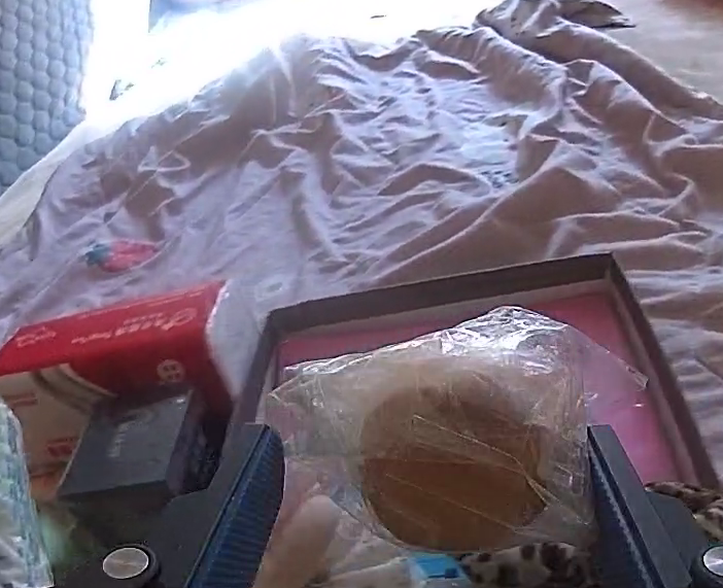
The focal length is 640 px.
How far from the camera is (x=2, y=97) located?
3.464ft

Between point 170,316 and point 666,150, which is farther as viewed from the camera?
point 666,150

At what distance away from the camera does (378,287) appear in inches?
16.02

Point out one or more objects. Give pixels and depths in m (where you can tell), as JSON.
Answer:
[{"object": "clear bag", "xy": [456, 454]}, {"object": "cream plush toy", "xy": [291, 557], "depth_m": 0.209}]

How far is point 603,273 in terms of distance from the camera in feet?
1.241

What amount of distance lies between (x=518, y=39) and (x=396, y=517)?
31.29 inches

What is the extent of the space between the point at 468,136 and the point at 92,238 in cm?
42.7

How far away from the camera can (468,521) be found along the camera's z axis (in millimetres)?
109

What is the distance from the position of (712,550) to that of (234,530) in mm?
72

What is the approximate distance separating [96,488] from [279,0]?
181.8 cm

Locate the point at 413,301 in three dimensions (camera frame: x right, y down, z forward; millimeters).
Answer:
(33, 5, 405)

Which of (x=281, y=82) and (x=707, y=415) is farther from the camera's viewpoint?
(x=281, y=82)

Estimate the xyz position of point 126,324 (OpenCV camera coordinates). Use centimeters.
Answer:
(-14.4, 1.9, 37.0)

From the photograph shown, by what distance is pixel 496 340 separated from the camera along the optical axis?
0.122m

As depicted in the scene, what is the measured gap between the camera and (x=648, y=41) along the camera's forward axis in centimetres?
78.6

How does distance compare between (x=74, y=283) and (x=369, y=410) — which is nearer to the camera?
(x=369, y=410)

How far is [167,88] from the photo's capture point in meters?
1.233

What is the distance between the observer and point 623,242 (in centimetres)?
42.5
